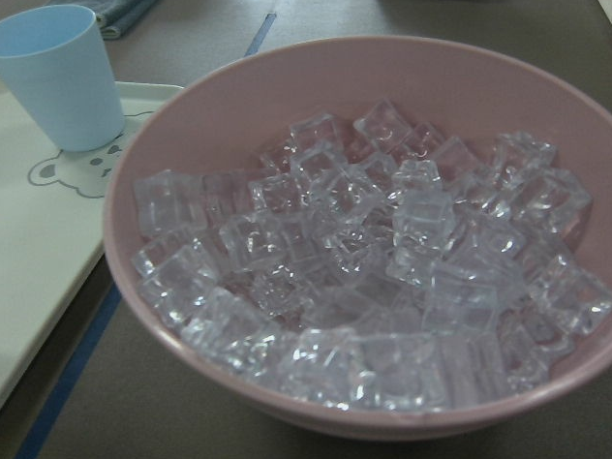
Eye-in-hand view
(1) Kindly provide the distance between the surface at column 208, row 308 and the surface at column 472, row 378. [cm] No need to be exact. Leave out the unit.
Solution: 8
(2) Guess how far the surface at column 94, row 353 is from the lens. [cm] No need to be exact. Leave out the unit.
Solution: 23
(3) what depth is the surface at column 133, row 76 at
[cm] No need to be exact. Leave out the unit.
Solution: 42
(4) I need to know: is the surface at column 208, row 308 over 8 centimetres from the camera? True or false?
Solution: True.
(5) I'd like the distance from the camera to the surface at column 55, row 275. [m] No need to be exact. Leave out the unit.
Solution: 0.27
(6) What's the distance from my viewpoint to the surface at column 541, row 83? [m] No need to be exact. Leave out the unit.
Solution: 0.20
